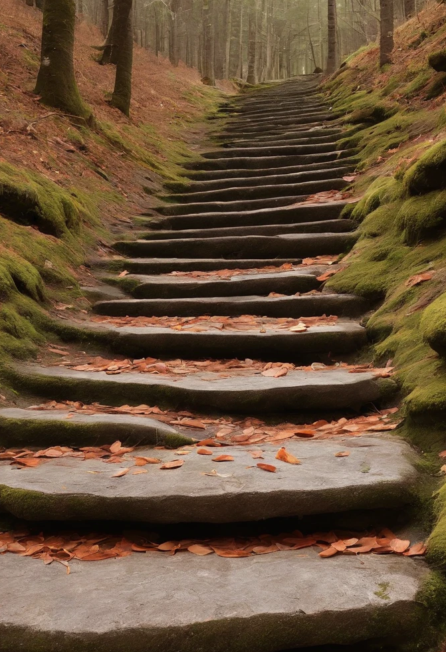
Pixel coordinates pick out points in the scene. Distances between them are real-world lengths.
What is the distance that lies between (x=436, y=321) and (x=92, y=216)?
14.0 ft

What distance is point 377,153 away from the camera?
678cm

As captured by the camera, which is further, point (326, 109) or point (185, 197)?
point (326, 109)

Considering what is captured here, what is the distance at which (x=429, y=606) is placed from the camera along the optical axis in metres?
1.74

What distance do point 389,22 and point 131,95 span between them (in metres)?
5.27

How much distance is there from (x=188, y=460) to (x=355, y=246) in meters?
3.03

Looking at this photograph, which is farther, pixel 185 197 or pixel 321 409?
pixel 185 197

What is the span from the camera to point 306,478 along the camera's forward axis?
2.28 metres

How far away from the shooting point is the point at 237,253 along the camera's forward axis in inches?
225

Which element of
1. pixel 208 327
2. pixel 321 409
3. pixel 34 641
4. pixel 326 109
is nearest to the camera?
pixel 34 641

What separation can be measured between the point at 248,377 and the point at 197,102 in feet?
41.0

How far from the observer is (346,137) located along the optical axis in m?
8.26

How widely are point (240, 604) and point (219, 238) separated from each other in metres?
4.42

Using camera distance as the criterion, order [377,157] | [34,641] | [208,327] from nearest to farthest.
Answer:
[34,641] < [208,327] < [377,157]

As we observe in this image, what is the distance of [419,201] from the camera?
4.09m

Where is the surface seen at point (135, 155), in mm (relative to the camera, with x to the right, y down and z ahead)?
(-1289, -2502, 8055)

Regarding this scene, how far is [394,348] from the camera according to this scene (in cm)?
331

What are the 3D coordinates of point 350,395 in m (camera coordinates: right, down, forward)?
(0.70, 0.38, 3.06)

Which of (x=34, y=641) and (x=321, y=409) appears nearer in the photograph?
(x=34, y=641)

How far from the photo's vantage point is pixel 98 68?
441 inches

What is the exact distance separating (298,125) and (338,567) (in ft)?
32.7

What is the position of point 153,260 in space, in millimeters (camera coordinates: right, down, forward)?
(-702, -672, 5619)

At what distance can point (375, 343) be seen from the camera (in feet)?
11.9
